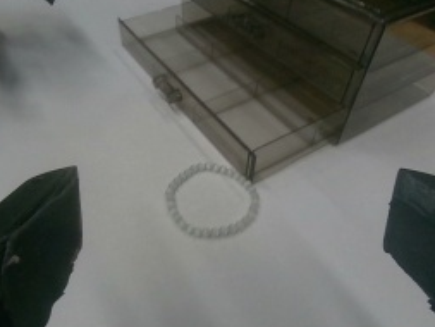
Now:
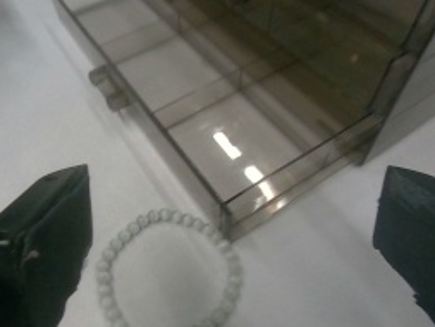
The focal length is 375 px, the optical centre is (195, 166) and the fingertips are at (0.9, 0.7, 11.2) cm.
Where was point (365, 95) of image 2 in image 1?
[338, 94]
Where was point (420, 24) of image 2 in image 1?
[366, 51]
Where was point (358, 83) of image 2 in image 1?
[334, 86]
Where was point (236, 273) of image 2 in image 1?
[256, 199]
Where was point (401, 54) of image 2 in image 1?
[358, 68]
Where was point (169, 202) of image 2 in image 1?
[210, 159]
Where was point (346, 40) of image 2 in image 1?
[329, 64]
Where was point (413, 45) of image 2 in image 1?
[363, 62]
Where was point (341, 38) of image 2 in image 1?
[326, 63]
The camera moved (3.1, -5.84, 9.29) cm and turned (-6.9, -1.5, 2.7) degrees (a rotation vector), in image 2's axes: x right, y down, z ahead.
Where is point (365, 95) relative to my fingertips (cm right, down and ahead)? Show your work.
In image 1: (338, 94)
Lens distortion: small
With the camera's turn undone = (338, 94) rotated by (6.9, 1.5, -2.7) degrees = (349, 38)
Parallax in y = 38 − 95 = -57 px
Pixels from centre = 38 − 166 = -128 px
Depth = (focal length × move down − pixels from centre × move ahead) ÷ parallax = (375 × (-5.84) − (-128) × 9.29) ÷ (-57) = (-2190 − (-1189.12)) ÷ (-57) = -1000.88 ÷ (-57) = 17.6 cm
Right of the camera = (x − centre x) × depth ÷ focal length = (365 − 195) × 17.6 ÷ 375 = 8.0 cm
Down from the camera = (y − centre y) × depth ÷ focal length = (95 − 166) × 17.6 ÷ 375 = -3.3 cm
Offset = (right, down, depth) − fingertips = (8.0, -3.3, 17.6) − (0.9, 0.7, 11.2) = (7.1, -4.0, 6.4) cm
Would closing now pinch that exact spot? no
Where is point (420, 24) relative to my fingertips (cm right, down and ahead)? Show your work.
In image 1: (366, 51)
Lens distortion: small
With the camera's turn undone = (366, 51) rotated by (6.9, 1.5, -2.7) degrees = (379, -11)
Parallax in x = 379 − 420 = -41 px
Pixels from centre = 379 − 195 = 184 px
Depth = (focal length × move right − pixels from centre × move ahead) ÷ parallax = (375 × 3.1 − 184 × 9.29) ÷ (-41) = (1162.5 − 1709.36) ÷ (-41) = -546.86 ÷ (-41) = 13.3 cm
Right of the camera = (x − centre x) × depth ÷ focal length = (420 − 195) × 13.3 ÷ 375 = 8.0 cm
Down from the camera = (y − centre y) × depth ÷ focal length = (24 − 166) × 13.3 ÷ 375 = -5.0 cm
Offset = (right, down, depth) − fingertips = (8.0, -5.0, 13.3) − (0.9, 0.7, 11.2) = (7.1, -5.7, 2.1) cm
Would closing now pinch that exact spot? no
